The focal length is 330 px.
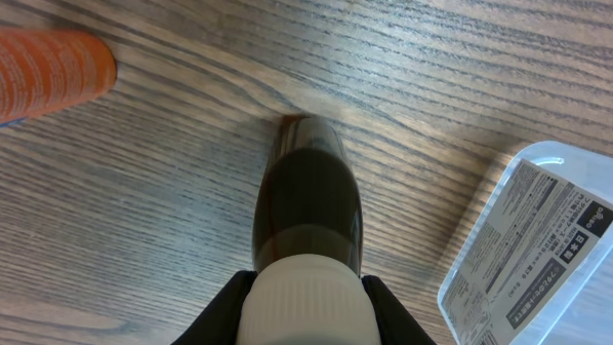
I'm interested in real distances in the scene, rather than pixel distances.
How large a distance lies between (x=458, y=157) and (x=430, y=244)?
0.168 ft

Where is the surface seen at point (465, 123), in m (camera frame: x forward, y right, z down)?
(0.160, 0.077, -0.024)

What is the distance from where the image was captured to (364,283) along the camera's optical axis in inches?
3.53

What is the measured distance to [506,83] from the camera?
0.154 metres

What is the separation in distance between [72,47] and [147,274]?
0.117 meters

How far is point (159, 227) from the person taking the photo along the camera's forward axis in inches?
6.68

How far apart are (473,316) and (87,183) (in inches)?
7.44

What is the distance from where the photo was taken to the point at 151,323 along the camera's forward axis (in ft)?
0.630

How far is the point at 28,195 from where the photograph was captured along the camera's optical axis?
0.522 ft

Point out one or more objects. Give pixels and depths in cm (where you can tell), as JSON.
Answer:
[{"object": "orange tube", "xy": [39, 73], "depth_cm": 9.8}, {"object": "printed label", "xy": [536, 241], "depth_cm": 12.9}, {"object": "clear container", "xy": [603, 176]}, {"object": "dark brown bottle", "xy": [308, 191]}, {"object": "wooden table", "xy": [162, 191], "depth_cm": 16.3}]

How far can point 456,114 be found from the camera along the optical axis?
158mm

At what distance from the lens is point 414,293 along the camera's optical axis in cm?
19.6

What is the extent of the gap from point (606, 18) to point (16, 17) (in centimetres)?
25.0

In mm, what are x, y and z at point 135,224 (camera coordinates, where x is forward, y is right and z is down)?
(168, -86, 26)

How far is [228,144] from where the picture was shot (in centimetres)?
15.6

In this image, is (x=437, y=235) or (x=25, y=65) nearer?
(x=25, y=65)

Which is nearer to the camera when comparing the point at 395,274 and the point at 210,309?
the point at 210,309

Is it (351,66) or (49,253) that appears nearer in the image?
(351,66)
